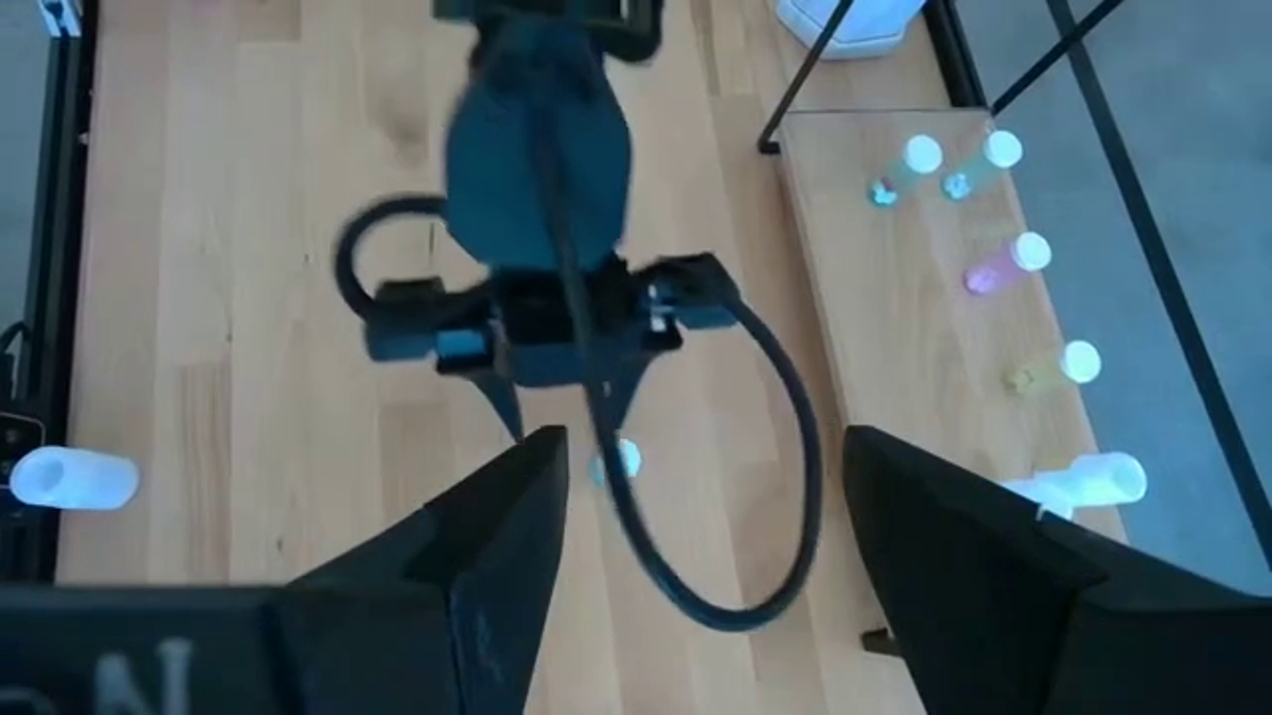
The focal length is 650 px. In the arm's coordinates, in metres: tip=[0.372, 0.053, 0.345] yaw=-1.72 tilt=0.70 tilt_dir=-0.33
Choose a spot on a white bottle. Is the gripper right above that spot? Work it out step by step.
White bottle: pixel (64, 477)
Where the gripper would land: (571, 541)
Offset right in the image ≈ -0.282 m
Offset up in the image ≈ 0.028 m
Image right, in the arm's axes = (cos(yaw), sin(yaw)) = (cos(-1.72), sin(-1.72)) = (-0.149, -0.989)
Image up, in the arm's axes = (-sin(yaw), cos(yaw)) = (0.989, -0.149)
Move = offset right × image right + offset up × image up = -0.282 × (-0.149, -0.989) + 0.028 × (0.989, -0.149) = (0.070, 0.275) m
Target = tip + move = (0.372, 0.053) + (0.070, 0.275) = (0.442, 0.328) m
Distance to move = √(0.070² + 0.275²) = 0.284 m
Lined up (within 0.02 m)? 0.284 ≥ 0.02, so no
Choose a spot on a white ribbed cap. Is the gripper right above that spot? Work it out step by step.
White ribbed cap: pixel (1030, 249)
Where the gripper would land: (571, 541)
Offset right in the image ≈ 0.306 m
Offset up in the image ≈ 0.193 m
Image right, in the arm's axes = (cos(yaw), sin(yaw)) = (cos(-1.72), sin(-1.72)) = (-0.149, -0.989)
Image up, in the arm's axes = (-sin(yaw), cos(yaw)) = (0.989, -0.149)
Move = offset right × image right + offset up × image up = 0.306 × (-0.149, -0.989) + 0.193 × (0.989, -0.149) = (0.145, -0.331) m
Target = tip + move = (0.372, 0.053) + (0.145, -0.331) = (0.517, -0.278) m
Distance to move = √(0.145² + (-0.331)²) = 0.361 m
Lined up (within 0.02 m)? 0.361 ≥ 0.02, so no
